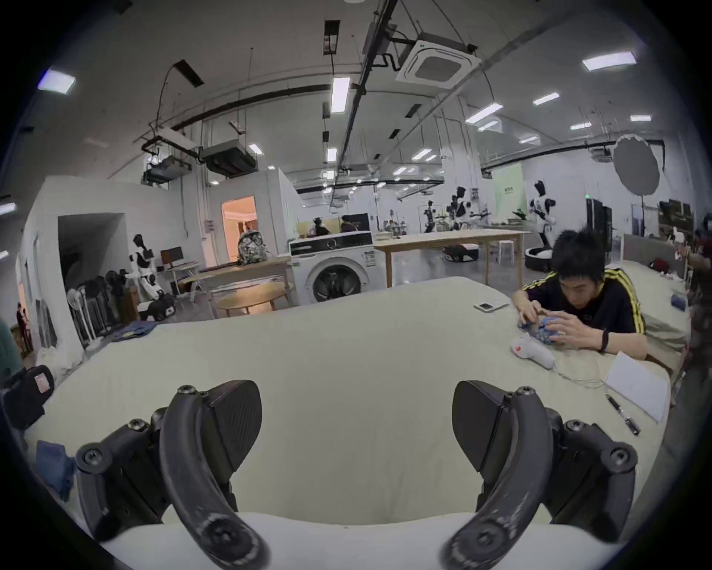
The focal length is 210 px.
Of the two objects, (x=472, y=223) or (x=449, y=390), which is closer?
(x=449, y=390)

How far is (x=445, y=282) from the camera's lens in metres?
1.004

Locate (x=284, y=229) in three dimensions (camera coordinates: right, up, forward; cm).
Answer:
(-209.3, 163.1, 586.8)

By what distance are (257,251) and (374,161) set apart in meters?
8.020

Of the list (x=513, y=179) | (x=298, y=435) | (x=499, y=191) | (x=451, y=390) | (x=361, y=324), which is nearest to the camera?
(x=298, y=435)

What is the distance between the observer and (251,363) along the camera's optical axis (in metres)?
0.524

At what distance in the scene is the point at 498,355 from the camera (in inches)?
16.43

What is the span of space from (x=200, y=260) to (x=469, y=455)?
649.7 centimetres

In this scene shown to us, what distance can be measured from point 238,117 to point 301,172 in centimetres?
339.5

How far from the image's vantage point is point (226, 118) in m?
4.233

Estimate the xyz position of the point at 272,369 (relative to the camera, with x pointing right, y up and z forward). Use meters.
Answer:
(-0.218, -0.220, 0.496)

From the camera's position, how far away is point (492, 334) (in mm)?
509

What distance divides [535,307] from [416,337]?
398 millimetres

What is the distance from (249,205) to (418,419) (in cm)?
686.7

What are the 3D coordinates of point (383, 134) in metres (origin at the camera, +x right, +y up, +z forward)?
(1.105, 6.079, 7.077)

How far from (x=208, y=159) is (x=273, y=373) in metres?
5.717

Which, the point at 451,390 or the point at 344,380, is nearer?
the point at 451,390

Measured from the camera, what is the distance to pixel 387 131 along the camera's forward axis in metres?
7.001

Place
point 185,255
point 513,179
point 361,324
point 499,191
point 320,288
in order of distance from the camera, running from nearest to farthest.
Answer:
point 361,324 < point 320,288 < point 513,179 < point 499,191 < point 185,255

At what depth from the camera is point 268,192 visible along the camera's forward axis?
5492 mm

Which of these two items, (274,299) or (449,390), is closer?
(449,390)

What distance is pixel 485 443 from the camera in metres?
0.068

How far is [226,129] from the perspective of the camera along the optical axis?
4905mm
